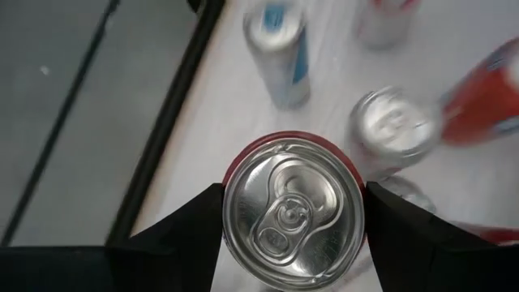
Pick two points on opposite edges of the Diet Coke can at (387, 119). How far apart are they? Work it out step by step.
True size: about 5.9 cm
Edge pixels: (375, 92), (409, 164)
Size in the image = sqrt((409 - 375)^2 + (164 - 92)^2) = 80 px
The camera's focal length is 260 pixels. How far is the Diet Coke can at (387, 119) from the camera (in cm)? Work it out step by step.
Distance = focal length * true size / size in the image = 260 * 5.9 / 80 = 19.2 cm
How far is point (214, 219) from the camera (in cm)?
9.0
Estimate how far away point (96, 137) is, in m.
1.392
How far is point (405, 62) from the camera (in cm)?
31.9
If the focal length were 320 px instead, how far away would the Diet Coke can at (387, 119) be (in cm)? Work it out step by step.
Distance = focal length * true size / size in the image = 320 * 5.9 / 80 = 23.6 cm
